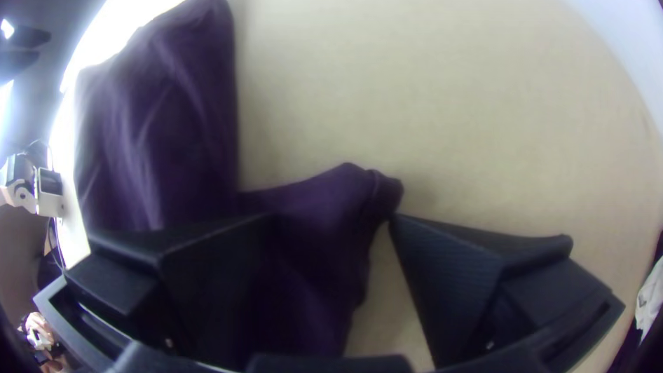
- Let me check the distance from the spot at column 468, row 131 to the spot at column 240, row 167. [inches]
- Around 5.5 inches.
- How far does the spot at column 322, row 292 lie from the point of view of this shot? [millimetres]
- Around 107 millimetres.
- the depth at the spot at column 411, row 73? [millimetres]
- Around 130 millimetres.
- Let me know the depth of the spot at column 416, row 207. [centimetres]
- Around 12.4 centimetres.
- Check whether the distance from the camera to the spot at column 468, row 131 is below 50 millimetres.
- No.
